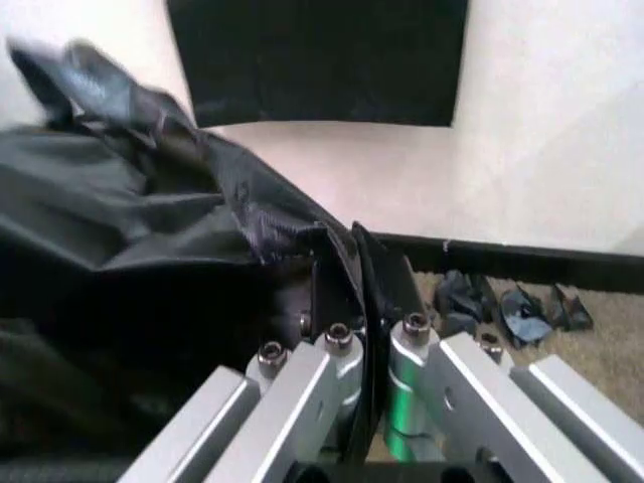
Prompt: Need to know if the surface at (632,52) is further from the camera than the surface at (530,334). (yes/no)
Response: No.

Prompt: What's the camera depth reading for the surface at (576,88) (millimeters)? Tell me briefly.
Response: Looks like 313 millimetres.

Prompt: depth check: the surface at (636,117) beyond the surface at (580,254)? (yes/no)
Response: No.

Prompt: is the surface at (591,58) more distant from the lens than the surface at (574,322)
(yes/no)
Response: No.

Prompt: Distance between the surface at (574,322) and the surface at (530,334) please
Report lengths in millimeters. Tell me briefly.
Response: I get 63 millimetres.

